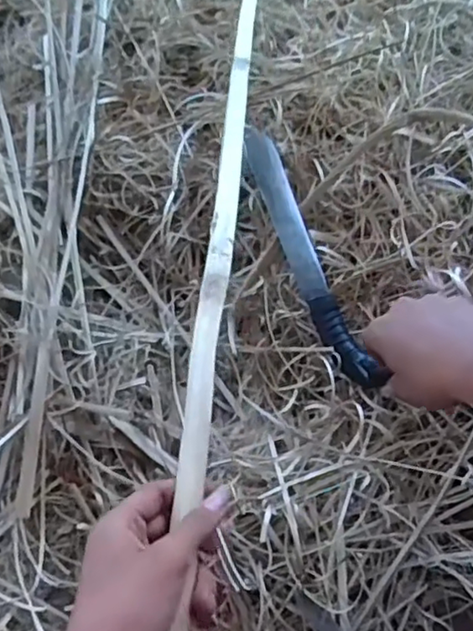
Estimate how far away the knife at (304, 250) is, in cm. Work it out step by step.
Opposite edges: (245, 130), (374, 387)
Real span across the line of sight ~ 33.9 cm
Span in pixels = sqrt((374 - 245)**2 + (387 - 130)**2) = 288 px
Focal length ~ 620 px
Depth = focal length * real span / span in pixels = 620 * 33.9 / 288 = 73.0 cm
